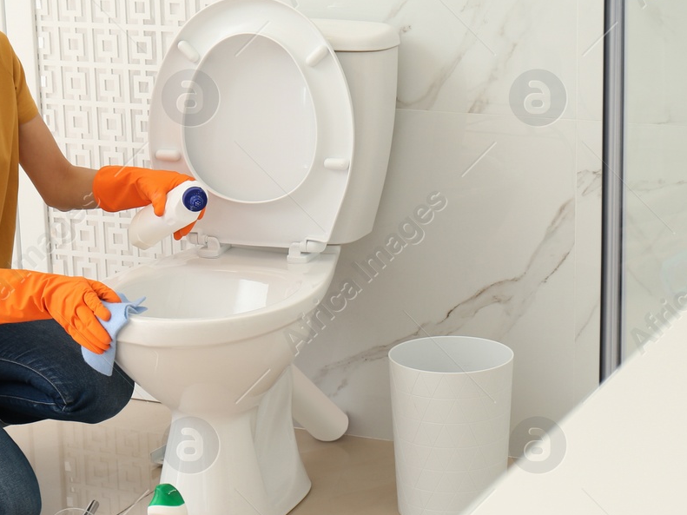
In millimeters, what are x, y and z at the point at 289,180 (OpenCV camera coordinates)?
(-93, -134, 2131)

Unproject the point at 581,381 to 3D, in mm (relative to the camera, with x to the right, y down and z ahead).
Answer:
(431, 225, 2211)

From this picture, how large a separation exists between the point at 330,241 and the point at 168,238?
0.41 metres

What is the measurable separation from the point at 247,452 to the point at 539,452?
1.36 metres

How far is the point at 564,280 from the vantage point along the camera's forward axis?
2.17 m

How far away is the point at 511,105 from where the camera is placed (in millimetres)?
2135

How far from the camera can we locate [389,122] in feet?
7.04

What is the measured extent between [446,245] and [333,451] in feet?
1.49

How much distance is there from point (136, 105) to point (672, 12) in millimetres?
1624

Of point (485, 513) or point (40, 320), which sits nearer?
point (485, 513)

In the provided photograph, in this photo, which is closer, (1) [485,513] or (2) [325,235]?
(1) [485,513]

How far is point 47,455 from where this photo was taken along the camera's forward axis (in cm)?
234

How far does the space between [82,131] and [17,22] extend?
10.0 inches

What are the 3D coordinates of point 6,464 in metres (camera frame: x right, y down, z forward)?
(-0.54, 0.33, 1.96)

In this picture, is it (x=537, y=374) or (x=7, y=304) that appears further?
(x=537, y=374)

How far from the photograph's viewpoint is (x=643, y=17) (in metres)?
1.01

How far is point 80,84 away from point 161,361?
2.69ft

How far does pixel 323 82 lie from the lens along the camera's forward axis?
2.06 metres

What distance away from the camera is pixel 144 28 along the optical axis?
2.38 metres

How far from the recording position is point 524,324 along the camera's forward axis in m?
2.22

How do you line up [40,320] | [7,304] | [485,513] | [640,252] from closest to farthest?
[485,513], [640,252], [7,304], [40,320]

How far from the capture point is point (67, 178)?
222cm

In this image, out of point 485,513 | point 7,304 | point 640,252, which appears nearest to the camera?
point 485,513
